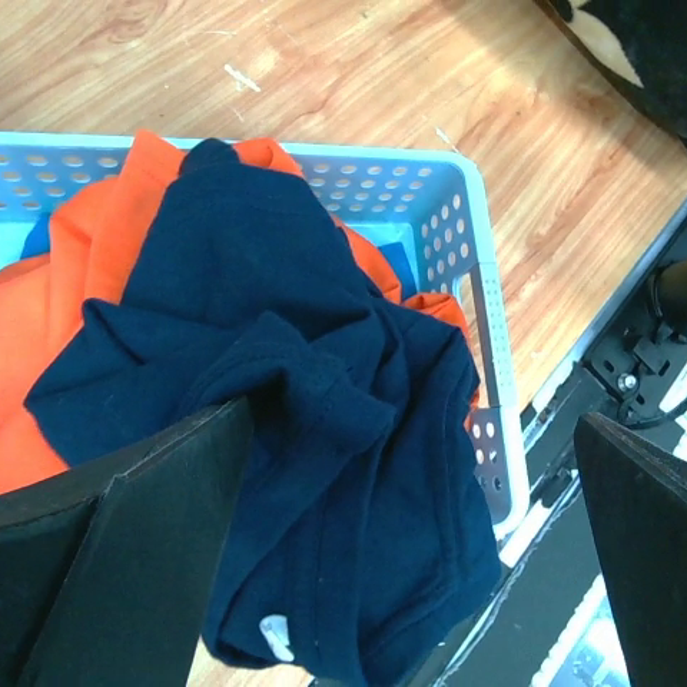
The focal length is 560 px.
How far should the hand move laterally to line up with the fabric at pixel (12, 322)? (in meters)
Left 0.18 m.
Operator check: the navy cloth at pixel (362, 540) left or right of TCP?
Left.
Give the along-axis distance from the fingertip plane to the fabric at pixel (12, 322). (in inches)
About 3 in.
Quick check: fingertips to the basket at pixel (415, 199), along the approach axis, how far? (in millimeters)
About 216 mm.
